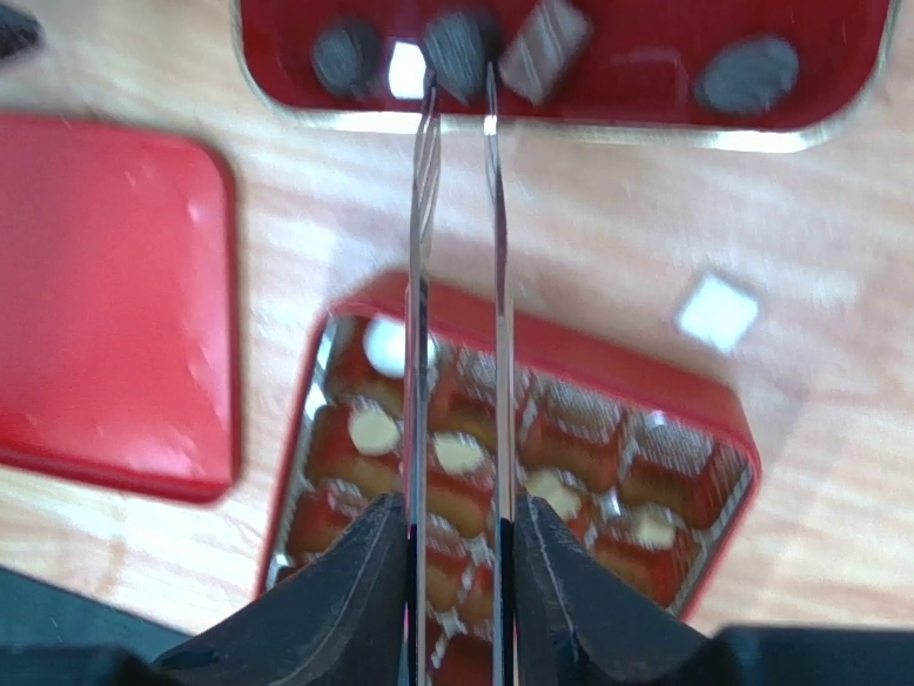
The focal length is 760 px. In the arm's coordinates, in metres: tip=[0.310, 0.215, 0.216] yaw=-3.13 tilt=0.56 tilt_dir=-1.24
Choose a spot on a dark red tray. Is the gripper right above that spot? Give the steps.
Dark red tray: pixel (625, 101)
Spot straight below the gripper: (548, 304)
Offset right in the picture: about 0.028 m
Offset up in the picture: about 0.083 m
Picture right, in the arm's axes = (cos(yaw), sin(yaw)) = (cos(-3.13), sin(-3.13)) = (-1.000, -0.012)
Picture up, in the arm's axes = (-sin(yaw), cos(yaw)) = (0.012, -1.000)
Move = offset right * picture right + offset up * picture up = 0.028 * (-1.000, -0.012) + 0.083 * (0.012, -1.000) = (-0.027, -0.083) m
Goal = tip + move = (0.310, 0.215) + (-0.027, -0.083) = (0.283, 0.132) m
Distance to move = sqrt((-0.027)^2 + (-0.083)^2) = 0.087 m
Lined up (within 0.02 m)? 0.087 >= 0.02, so no
